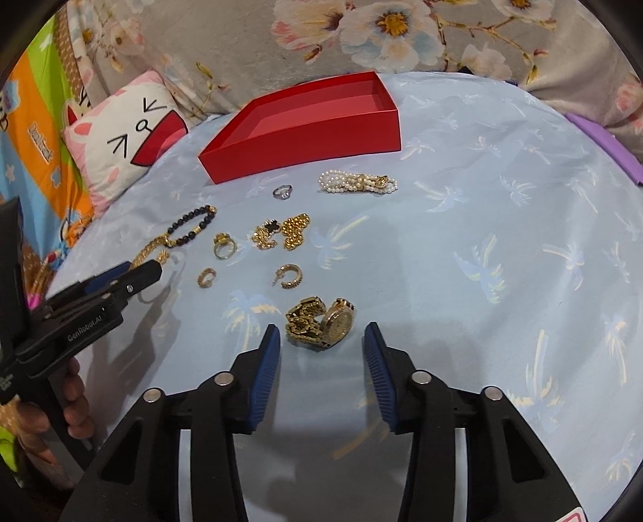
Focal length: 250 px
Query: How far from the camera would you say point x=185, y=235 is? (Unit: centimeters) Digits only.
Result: 23.9
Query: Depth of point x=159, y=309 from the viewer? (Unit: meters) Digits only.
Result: 0.182
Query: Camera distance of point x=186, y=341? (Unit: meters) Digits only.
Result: 0.154
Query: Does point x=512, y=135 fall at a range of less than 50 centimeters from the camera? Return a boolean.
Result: True
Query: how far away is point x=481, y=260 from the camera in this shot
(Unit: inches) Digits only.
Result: 5.5
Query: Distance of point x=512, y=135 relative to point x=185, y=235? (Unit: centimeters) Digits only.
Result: 42.8
